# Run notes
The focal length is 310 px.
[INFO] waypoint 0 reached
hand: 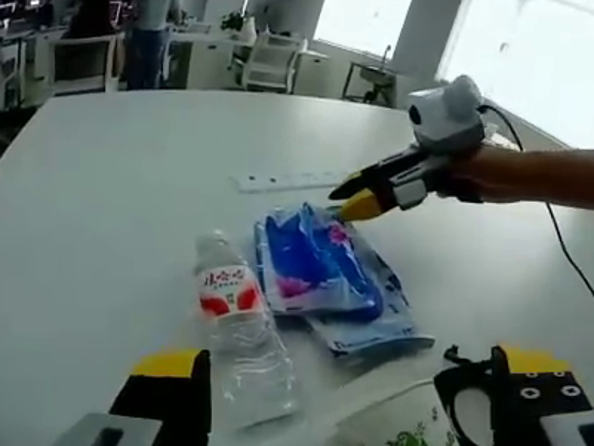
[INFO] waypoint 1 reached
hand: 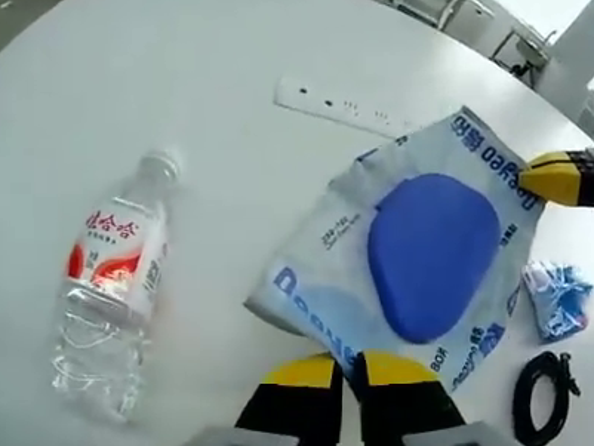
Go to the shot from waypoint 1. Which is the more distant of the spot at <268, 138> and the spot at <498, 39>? Of the pair the spot at <268, 138> and the spot at <498, 39>, the one farther out is the spot at <498, 39>.
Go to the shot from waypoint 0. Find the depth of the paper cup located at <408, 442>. The paper cup located at <408, 442> sits 143 millimeters from the camera.
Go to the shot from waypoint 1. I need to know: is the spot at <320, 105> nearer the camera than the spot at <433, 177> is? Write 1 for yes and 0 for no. 0
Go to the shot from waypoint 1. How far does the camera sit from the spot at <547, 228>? The spot at <547, 228> appears at a camera distance of 370 millimeters.
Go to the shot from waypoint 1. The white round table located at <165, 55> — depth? From where the picture was taken, the white round table located at <165, 55> is about 314 millimeters away.
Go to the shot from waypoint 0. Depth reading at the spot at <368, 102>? From where the picture was taken, the spot at <368, 102> is about 3052 millimeters away.
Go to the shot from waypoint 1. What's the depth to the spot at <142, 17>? Along the camera's viewing axis, the spot at <142, 17> is 351 millimeters out.
